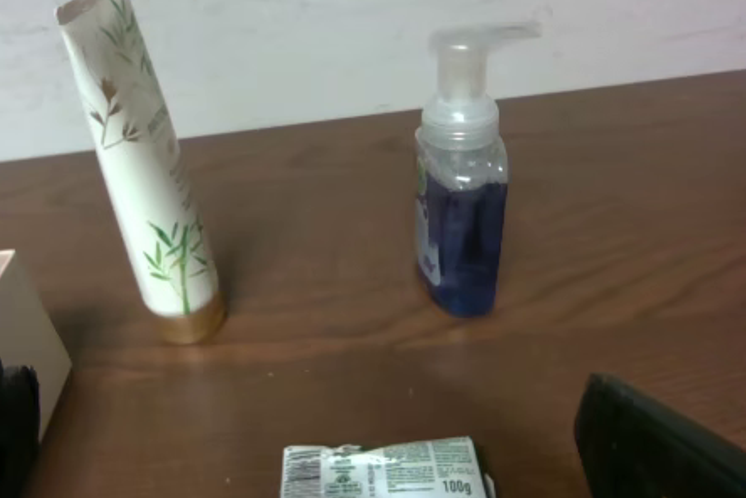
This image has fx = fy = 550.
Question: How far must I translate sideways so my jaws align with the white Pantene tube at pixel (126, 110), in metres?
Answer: The left/right displacement of the white Pantene tube at pixel (126, 110) relative to the tool tip is 0.090 metres to the left.

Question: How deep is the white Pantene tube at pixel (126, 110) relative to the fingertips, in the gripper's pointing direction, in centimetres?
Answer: Looking down the gripper's axis, the fingertips are behind the white Pantene tube at pixel (126, 110) by 19.3 centimetres.

